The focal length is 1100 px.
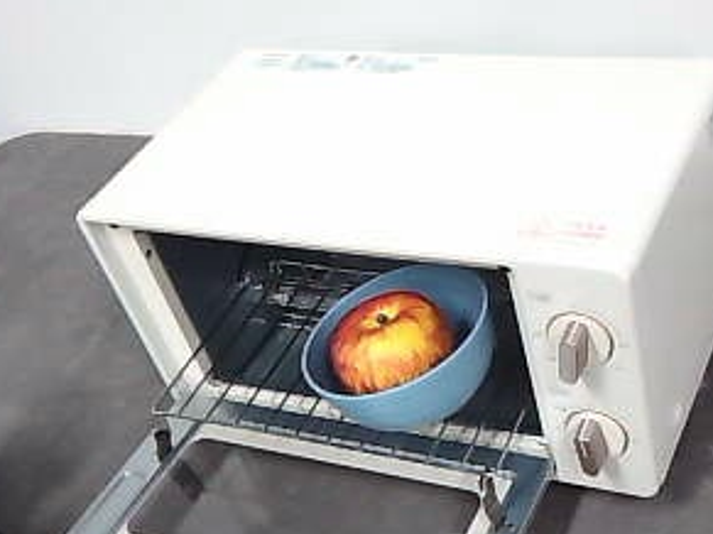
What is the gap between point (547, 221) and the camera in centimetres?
57.8

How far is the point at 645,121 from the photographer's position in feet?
2.073

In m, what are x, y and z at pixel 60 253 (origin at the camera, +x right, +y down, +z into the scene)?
(-0.276, -0.011, 1.072)

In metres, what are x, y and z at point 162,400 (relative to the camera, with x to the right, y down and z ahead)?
(-0.146, 0.102, 0.850)

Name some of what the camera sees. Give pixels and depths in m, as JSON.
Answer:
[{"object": "apple", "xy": [385, 339], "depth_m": 0.637}]

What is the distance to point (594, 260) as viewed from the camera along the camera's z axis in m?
0.544

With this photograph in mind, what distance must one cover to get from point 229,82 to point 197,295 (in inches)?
5.92

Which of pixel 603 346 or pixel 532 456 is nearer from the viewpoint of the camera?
pixel 603 346

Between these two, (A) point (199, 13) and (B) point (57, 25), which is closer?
(A) point (199, 13)

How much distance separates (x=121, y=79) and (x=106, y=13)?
7.3 centimetres

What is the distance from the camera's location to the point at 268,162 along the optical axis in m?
0.696

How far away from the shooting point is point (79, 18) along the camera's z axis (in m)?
1.124

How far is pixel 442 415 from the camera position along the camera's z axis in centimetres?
63.5

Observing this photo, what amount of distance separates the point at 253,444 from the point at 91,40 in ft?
1.733

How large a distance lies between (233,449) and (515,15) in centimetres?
42.8

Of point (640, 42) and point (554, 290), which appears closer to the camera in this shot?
point (554, 290)

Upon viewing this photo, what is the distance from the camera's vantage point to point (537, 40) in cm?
93.9

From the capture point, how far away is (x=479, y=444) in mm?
688
